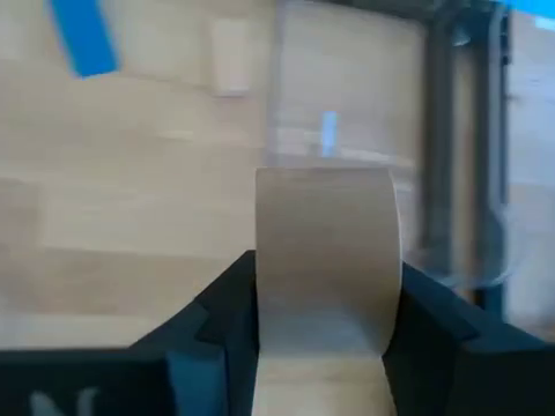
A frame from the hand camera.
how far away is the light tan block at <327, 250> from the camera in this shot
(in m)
~0.084 m
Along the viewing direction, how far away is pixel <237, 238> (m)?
~0.320 m
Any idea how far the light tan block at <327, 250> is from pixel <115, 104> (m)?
~0.284 m
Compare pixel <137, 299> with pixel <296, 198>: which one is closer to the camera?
pixel <296, 198>
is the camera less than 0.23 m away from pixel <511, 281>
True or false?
false
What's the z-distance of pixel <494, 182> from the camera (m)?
~0.354 m
